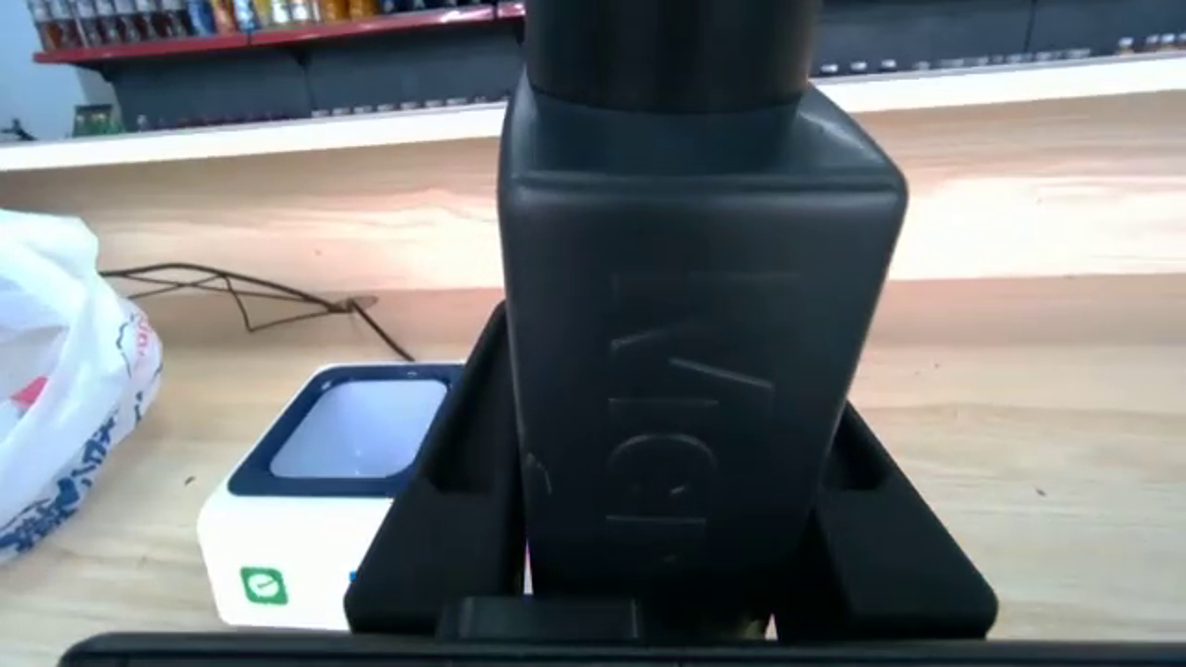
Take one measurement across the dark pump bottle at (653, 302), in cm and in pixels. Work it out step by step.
True span ~ 3.6 cm
Endpoints: (508, 302), (875, 302)
Apparent span = 875 - 508 = 367 px
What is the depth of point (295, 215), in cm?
60.6
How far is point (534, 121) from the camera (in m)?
0.060
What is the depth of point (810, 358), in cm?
6.2
